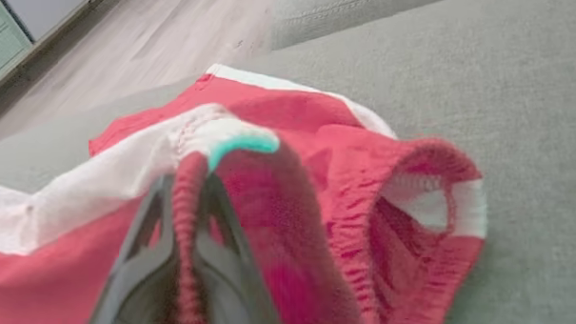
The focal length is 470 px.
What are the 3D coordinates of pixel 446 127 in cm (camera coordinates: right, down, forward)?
(7.3, -1.7, 24.2)

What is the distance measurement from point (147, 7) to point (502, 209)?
250.4cm

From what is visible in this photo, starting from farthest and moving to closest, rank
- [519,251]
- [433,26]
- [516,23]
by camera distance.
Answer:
[433,26] > [516,23] > [519,251]

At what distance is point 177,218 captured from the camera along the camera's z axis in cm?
8.2

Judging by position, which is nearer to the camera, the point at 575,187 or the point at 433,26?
the point at 575,187

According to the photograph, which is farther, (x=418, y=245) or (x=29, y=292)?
(x=418, y=245)

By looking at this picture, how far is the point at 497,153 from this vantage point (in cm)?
22.0

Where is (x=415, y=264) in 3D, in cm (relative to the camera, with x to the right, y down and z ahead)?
(4.4, 3.6, 18.0)

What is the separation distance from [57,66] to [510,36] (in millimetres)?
2464

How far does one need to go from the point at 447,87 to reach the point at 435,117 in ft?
0.083

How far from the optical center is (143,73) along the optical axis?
1645 mm

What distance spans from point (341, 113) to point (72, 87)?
1.938m

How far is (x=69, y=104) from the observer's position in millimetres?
1749

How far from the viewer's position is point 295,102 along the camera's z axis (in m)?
0.261

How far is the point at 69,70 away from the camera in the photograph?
214.3cm

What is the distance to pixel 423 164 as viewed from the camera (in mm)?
181

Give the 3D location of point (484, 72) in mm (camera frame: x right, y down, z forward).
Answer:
(98, -46, 266)

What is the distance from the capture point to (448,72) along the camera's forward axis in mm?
279

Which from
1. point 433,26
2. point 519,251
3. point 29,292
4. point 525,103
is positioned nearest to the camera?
point 29,292

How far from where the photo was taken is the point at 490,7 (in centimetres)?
33.0

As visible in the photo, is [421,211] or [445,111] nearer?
[421,211]

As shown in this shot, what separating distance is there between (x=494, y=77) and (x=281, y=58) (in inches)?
6.97

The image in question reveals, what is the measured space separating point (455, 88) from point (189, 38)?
62.03 inches
